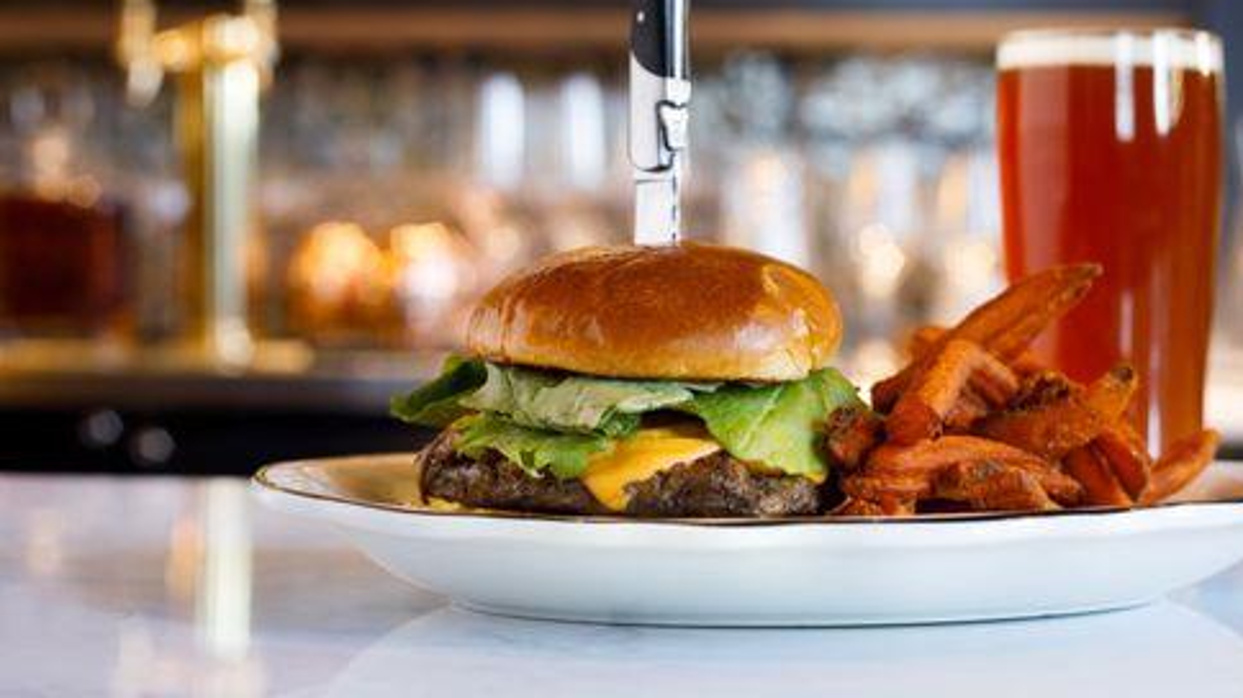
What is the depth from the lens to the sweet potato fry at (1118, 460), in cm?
77.8
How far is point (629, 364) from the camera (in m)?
0.758
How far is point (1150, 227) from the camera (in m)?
1.035
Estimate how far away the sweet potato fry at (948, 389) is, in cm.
75.9
